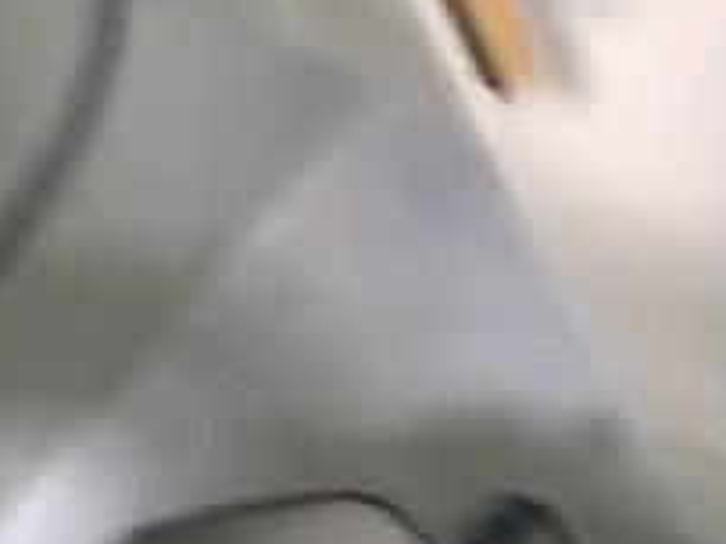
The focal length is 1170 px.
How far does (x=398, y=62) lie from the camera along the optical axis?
79.7cm

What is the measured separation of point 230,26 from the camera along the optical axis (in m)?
0.857

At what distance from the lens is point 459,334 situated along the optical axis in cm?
91.5

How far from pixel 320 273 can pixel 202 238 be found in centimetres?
10.6

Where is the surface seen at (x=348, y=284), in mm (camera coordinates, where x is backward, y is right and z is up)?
(-971, -14, -11)

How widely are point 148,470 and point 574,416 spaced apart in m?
0.346

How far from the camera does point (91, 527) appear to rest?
0.940 m

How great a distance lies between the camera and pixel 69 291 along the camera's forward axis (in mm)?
877

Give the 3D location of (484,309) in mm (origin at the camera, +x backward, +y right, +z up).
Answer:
(-912, 90, -30)

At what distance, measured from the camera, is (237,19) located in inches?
33.81

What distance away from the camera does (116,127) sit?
83.1 centimetres

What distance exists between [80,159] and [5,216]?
2.62 inches

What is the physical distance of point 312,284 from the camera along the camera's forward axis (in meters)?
0.984

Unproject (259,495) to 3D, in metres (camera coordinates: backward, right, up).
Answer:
(-0.902, -0.082, -0.174)

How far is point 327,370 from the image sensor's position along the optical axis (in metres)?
0.939
